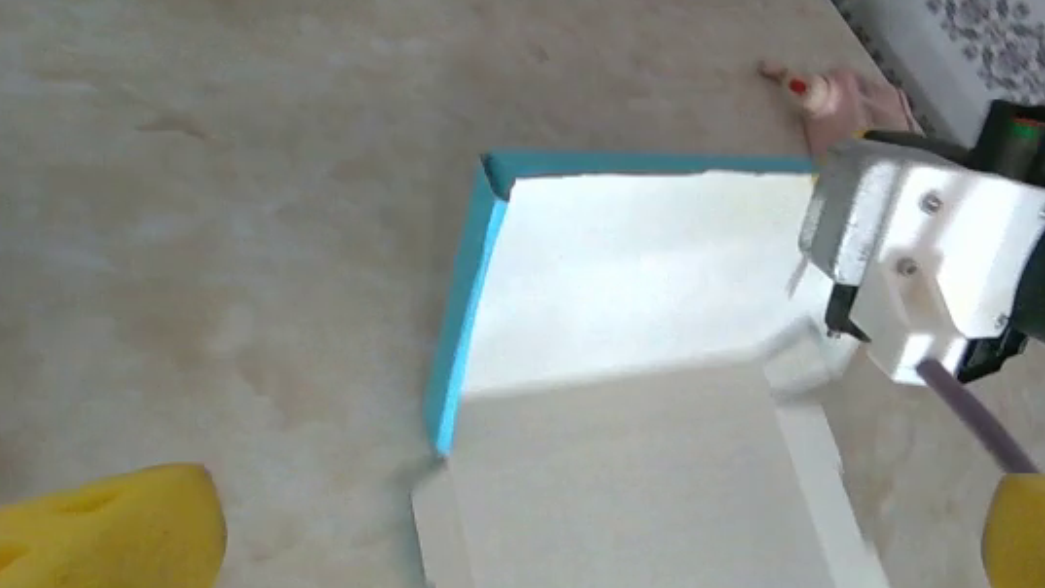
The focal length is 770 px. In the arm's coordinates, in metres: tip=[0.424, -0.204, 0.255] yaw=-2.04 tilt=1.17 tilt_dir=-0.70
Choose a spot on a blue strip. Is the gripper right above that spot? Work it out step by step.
Blue strip: at (485, 215)
Where the gripper would land: below the image
Gap right in the image ≈ 0.019 m
Gap up in the image ≈ 0.139 m
Image right, in the arm's axes = (cos(yaw), sin(yaw)) = (cos(-2.04), sin(-2.04)) = (-0.452, -0.892)
Image up, in the arm's axes = (-sin(yaw), cos(yaw)) = (0.892, -0.452)
Move = gap right × image right + gap up × image up = 0.019 × (-0.452, -0.892) + 0.139 × (0.892, -0.452) = (0.115, -0.080) m
New position = tip + move = (0.424, -0.204) + (0.115, -0.080) = (0.539, -0.284) m
Length of the move = √(0.115² + (-0.080)²) = 0.140 m
Lined up (within 0.02 m)? 0.140 ≥ 0.02, so no
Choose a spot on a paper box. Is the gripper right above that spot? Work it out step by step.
Paper box: at (637, 524)
Where the gripper would land: below the image
Gap right in the image ≈ 0.147 m
Gap up in the image ≈ 0.080 m
Image right, in the arm's axes = (cos(yaw), sin(yaw)) = (cos(-2.04), sin(-2.04)) = (-0.452, -0.892)
Image up, in the arm's axes = (-sin(yaw), cos(yaw)) = (0.892, -0.452)
Move = gap right × image right + gap up × image up = 0.147 × (-0.452, -0.892) + 0.080 × (0.892, -0.452) = (0.005, -0.167) m
New position = tip + move = (0.424, -0.204) + (0.005, -0.167) = (0.429, -0.371) m
Length of the move = √(0.005² + (-0.167)²) = 0.167 m
Lined up (within 0.02 m)? 0.167 ≥ 0.02, so no
